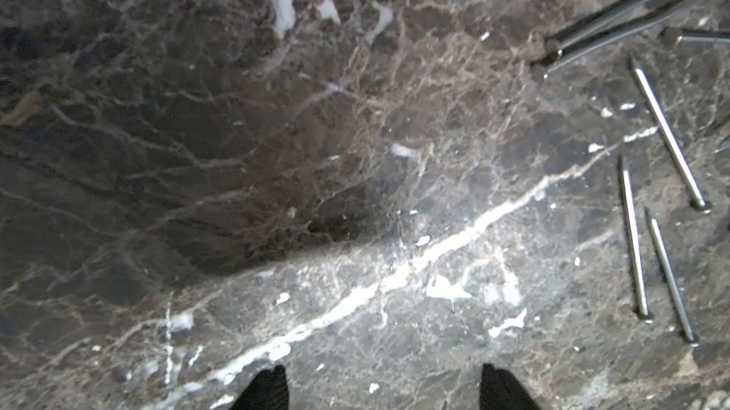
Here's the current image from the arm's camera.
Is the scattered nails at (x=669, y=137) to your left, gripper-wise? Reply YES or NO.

NO

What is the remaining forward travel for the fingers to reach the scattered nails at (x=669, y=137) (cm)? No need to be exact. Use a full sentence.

For the fingertips to be even with the scattered nails at (x=669, y=137), the arm must advance 8 centimeters.

